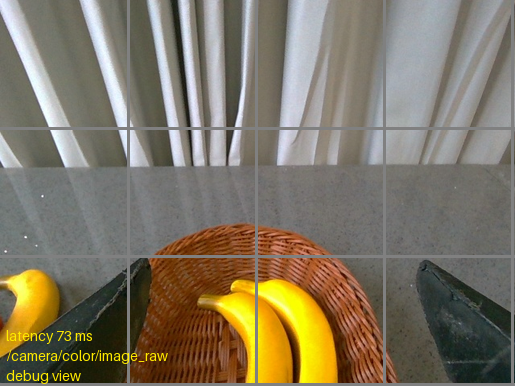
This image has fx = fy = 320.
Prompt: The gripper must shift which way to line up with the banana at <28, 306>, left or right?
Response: left

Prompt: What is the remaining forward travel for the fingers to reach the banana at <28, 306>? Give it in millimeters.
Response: 146

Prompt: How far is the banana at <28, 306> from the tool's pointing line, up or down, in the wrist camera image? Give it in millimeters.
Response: down by 188

